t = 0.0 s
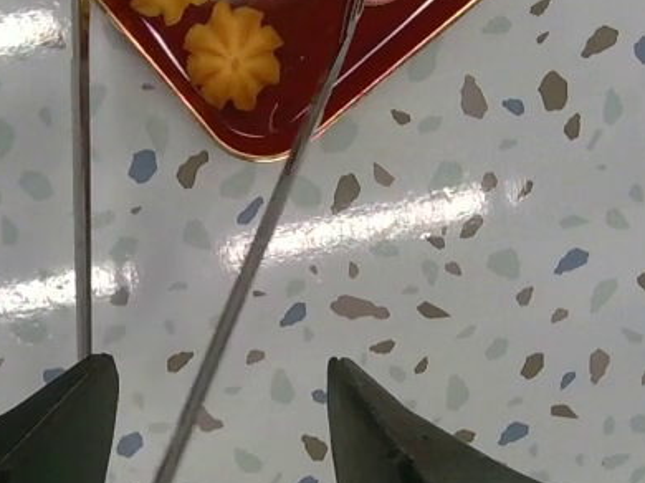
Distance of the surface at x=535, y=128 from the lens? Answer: 0.32 m
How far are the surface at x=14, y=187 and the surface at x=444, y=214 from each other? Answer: 0.20 m
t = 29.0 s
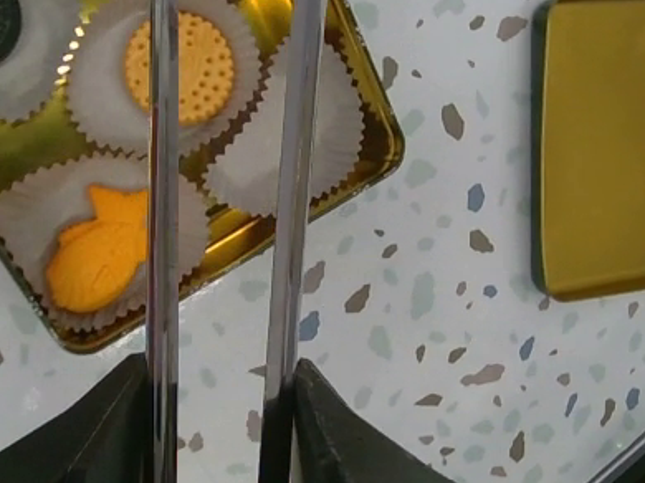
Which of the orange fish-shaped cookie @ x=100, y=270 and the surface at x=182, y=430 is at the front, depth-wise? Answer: The orange fish-shaped cookie @ x=100, y=270
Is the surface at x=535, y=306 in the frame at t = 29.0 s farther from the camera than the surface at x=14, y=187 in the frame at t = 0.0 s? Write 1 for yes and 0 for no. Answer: 1
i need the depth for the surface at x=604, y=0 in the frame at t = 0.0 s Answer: 0.31 m
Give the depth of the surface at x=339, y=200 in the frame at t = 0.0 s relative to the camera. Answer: 0.31 m
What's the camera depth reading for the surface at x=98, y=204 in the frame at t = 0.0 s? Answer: 0.29 m
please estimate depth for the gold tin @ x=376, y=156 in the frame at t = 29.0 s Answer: 0.30 m
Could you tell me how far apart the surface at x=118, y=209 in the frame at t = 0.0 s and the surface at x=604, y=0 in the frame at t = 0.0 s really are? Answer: 0.24 m
